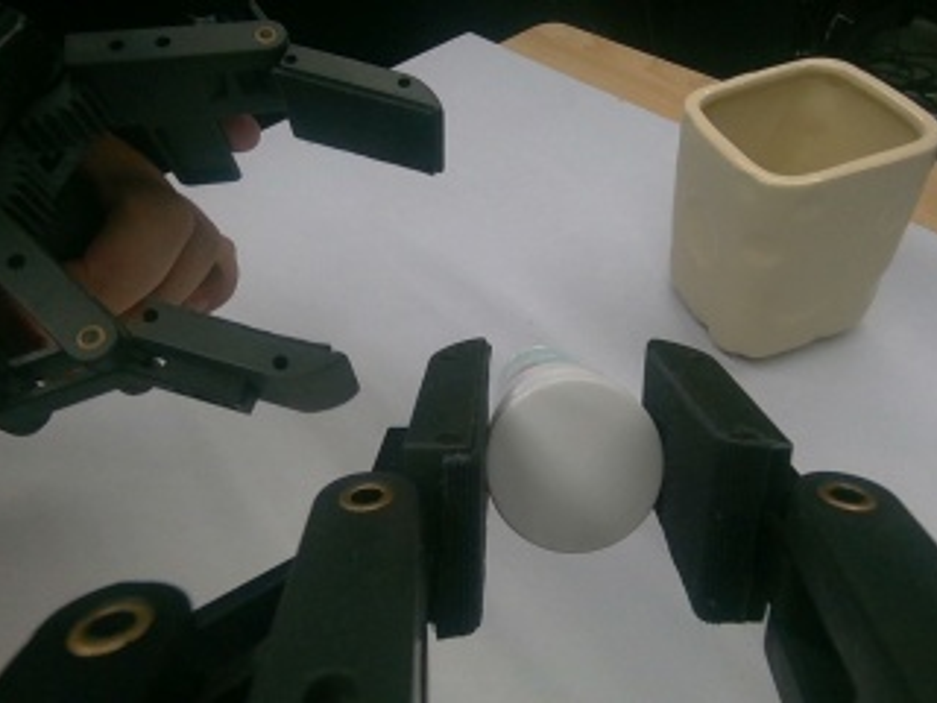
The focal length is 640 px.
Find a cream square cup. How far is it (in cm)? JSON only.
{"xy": [809, 144], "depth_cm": 30.3}
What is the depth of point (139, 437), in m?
0.327
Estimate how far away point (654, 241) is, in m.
0.383
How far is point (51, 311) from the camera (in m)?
0.127
